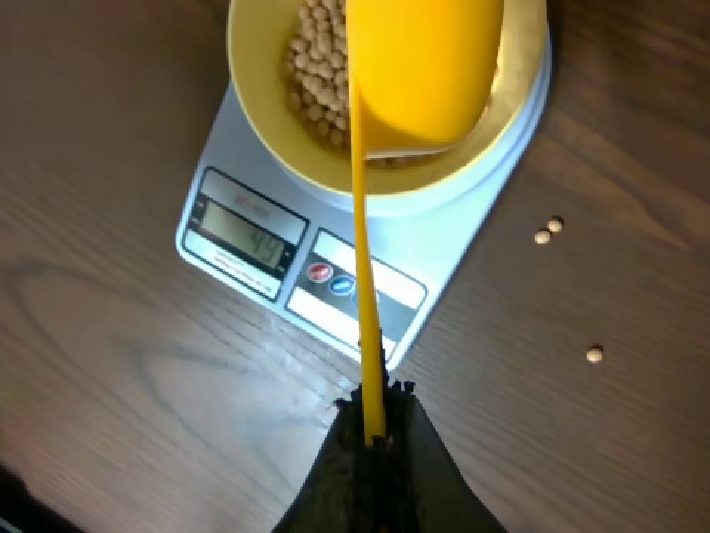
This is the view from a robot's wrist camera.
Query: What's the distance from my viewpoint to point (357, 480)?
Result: 6.4 cm.
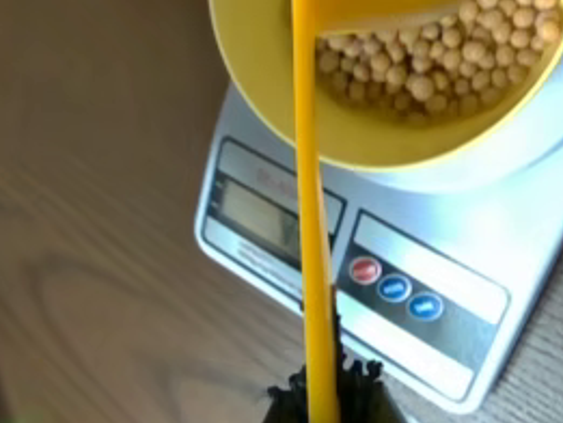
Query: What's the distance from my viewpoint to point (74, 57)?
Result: 39.1 cm.
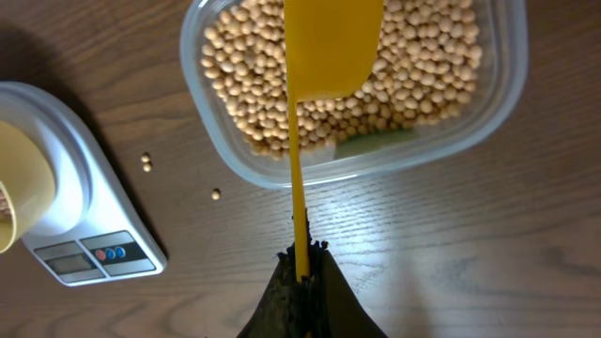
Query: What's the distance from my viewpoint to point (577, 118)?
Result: 19.7 cm.
